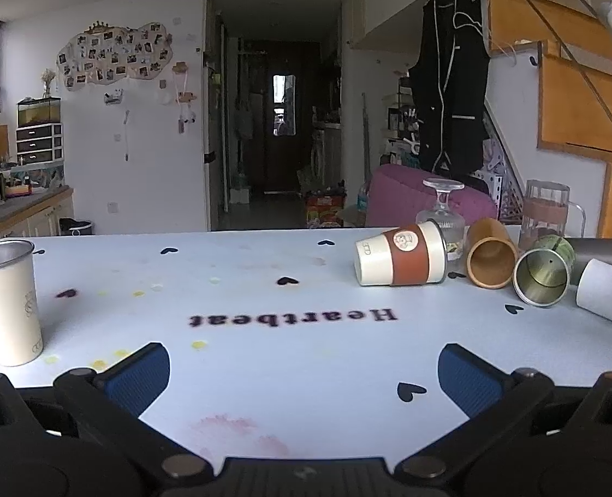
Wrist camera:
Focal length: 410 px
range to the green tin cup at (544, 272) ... 44.0cm
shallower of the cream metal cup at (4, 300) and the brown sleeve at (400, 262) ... the cream metal cup
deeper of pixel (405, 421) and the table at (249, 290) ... the table at (249, 290)
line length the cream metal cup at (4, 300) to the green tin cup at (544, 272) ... 57.0cm
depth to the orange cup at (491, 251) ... 51.2cm
